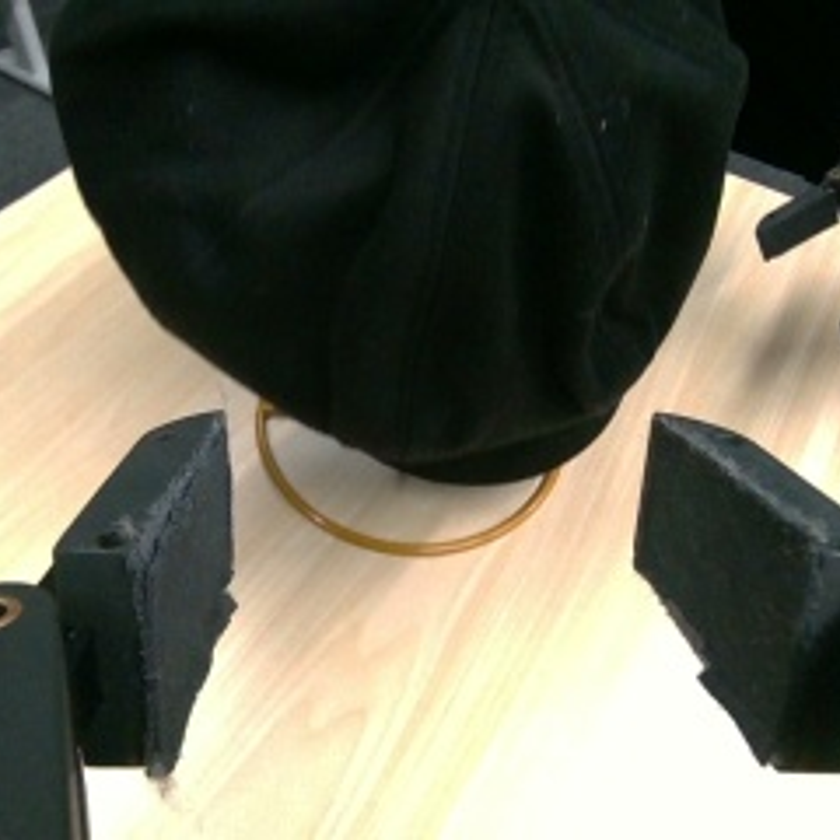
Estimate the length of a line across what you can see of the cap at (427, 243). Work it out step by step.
Actual size ≈ 18.4 cm
Opposite edges: (110, 243), (708, 243)
Size in the image = 708 − 110 = 598 px
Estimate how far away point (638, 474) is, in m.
0.385
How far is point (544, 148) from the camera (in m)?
0.182
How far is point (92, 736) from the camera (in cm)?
7.2
